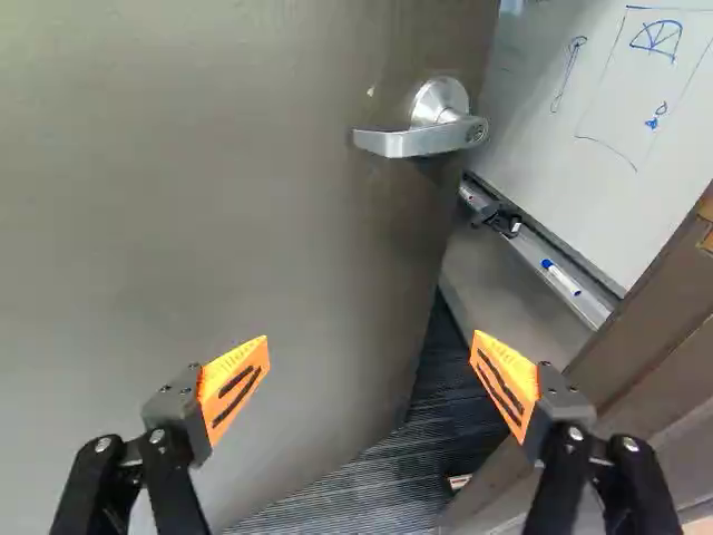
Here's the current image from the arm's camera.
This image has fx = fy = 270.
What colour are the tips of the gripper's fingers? Bright orange with black marks
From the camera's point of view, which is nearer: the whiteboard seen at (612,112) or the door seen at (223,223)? door
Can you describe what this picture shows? A gripper with two fingers is in front of a partly open grey door with a metal lever handle, and a whiteboard with blue drawings is visible through the gap.
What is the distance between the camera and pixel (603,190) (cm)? 53.8
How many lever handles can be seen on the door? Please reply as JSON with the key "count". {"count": 1}
